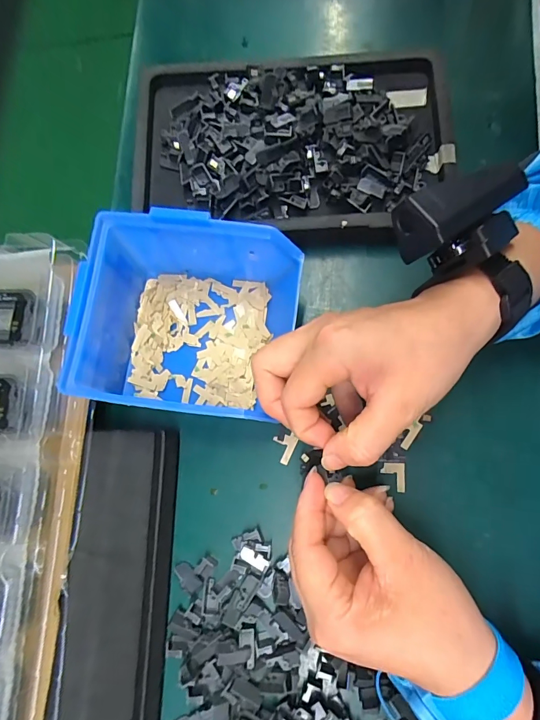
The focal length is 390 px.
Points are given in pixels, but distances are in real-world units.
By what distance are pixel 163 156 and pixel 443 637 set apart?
0.373 metres

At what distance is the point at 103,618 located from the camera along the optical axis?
0.766 feet

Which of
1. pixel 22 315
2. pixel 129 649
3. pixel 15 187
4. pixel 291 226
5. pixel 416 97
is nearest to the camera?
pixel 129 649

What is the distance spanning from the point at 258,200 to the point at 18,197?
373 mm

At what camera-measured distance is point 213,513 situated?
0.902 feet

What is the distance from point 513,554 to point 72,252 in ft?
1.163

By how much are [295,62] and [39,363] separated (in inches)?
11.96

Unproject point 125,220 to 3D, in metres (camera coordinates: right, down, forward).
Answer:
(-0.089, -0.085, 0.268)

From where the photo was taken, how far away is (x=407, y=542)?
0.169 m

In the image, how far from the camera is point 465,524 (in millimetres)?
244

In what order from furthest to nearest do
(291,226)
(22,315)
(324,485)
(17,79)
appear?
(17,79) > (291,226) > (22,315) > (324,485)

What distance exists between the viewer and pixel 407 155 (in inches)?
12.40

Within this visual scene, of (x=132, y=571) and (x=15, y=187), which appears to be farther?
(x=15, y=187)

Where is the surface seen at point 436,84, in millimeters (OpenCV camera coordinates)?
(136, -217, 326)

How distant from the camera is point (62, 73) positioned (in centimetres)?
40.6

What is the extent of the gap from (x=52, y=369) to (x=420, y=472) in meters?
0.253

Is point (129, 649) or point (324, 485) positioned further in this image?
point (129, 649)

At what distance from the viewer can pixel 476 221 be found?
0.627 ft

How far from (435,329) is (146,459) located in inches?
7.60

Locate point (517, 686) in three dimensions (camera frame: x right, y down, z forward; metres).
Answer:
(0.113, 0.150, 0.150)

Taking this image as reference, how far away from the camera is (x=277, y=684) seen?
9.11 inches

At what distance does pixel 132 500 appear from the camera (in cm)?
24.7
